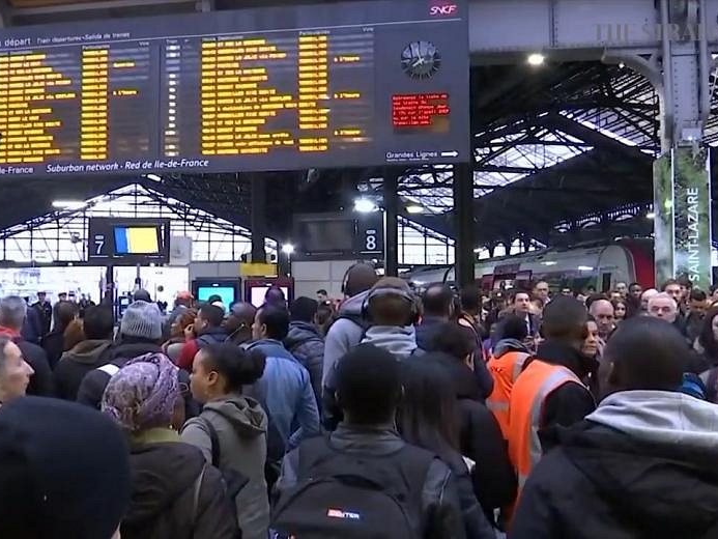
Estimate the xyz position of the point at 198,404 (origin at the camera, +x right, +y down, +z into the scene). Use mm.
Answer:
(-767, 646, 3444)

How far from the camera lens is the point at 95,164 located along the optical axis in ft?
25.3

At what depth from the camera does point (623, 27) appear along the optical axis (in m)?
8.04

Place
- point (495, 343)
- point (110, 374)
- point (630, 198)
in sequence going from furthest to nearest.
point (630, 198) → point (495, 343) → point (110, 374)

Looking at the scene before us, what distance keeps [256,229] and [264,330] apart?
9228 millimetres

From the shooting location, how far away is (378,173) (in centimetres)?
2127

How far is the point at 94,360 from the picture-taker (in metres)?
3.80

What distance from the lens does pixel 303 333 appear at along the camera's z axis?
4530mm

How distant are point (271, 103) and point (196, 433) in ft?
17.8

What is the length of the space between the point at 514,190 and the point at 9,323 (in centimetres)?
2521

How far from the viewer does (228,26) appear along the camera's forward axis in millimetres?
7610

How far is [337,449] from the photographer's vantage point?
6.44 feet

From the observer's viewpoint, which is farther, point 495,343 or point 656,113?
point 656,113

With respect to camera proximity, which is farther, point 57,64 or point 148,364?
point 57,64

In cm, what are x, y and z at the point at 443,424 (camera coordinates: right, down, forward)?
(28, 50, 235)

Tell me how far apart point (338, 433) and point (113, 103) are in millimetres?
6634

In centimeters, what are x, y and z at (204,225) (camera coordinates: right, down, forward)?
(-924, -264, 4314)

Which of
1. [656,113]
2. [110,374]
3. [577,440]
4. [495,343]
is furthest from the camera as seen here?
[656,113]

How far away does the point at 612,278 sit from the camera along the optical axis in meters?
18.0

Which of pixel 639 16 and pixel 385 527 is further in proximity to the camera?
pixel 639 16

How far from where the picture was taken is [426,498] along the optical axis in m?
1.86

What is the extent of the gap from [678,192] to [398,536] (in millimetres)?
6858

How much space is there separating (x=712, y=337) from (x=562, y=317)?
1.66 m
